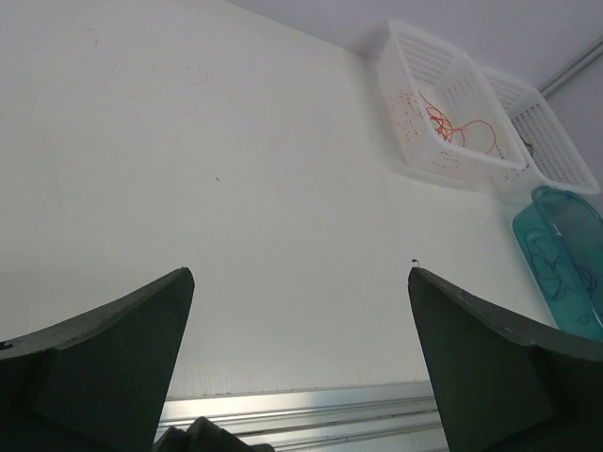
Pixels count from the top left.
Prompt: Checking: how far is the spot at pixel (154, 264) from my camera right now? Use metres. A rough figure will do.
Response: About 0.42 metres.

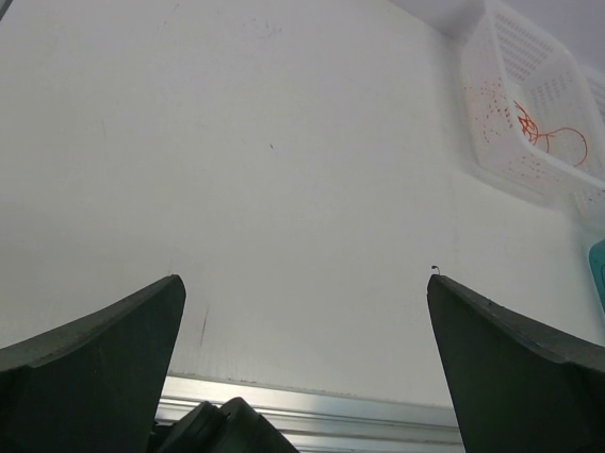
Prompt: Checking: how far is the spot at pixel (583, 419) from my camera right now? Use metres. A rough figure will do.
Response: About 0.06 metres.

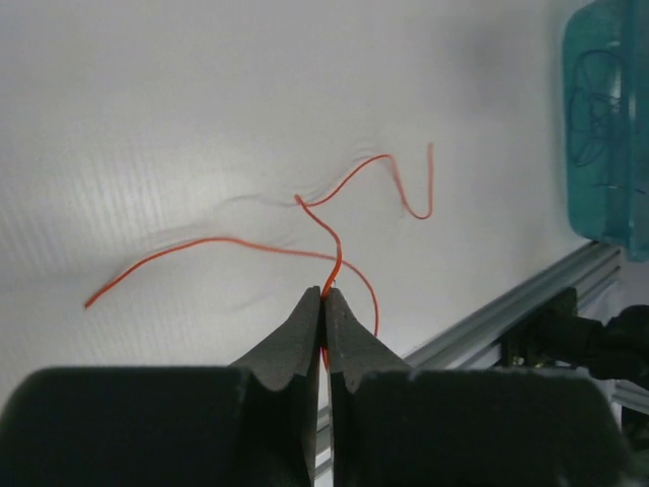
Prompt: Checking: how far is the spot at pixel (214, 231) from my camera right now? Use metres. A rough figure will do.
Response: About 0.25 metres.

